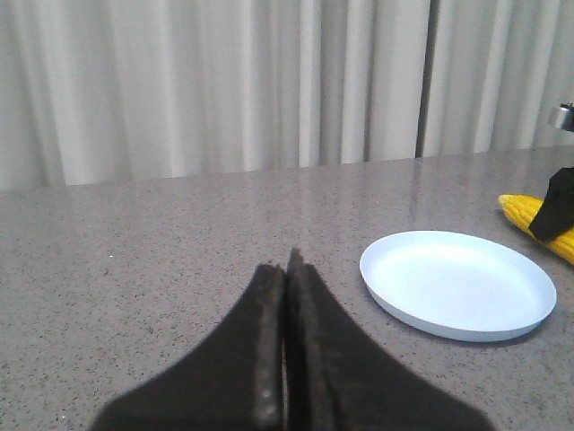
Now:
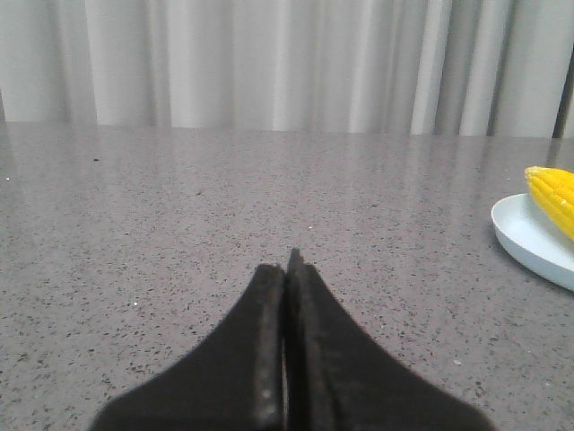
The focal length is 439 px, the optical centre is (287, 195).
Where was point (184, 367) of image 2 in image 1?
on the gripper
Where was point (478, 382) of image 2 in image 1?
out of view
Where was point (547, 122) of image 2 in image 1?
[410, 145]
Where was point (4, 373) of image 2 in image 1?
out of view
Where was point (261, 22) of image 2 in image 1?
[147, 80]
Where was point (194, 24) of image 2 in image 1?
[78, 87]
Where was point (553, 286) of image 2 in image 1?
[405, 326]
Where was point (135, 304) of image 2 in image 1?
[64, 418]
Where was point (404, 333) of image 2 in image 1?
hidden
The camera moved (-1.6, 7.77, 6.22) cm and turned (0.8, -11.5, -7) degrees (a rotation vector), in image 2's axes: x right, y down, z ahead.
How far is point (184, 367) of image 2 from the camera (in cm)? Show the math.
Match in image 1: it moves with the camera, so can't triangulate
Estimated depth ≈ 6.9 cm
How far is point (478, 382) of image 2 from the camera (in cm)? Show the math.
Match in image 1: out of view, so can't triangulate
Estimated depth ≈ 22.3 cm
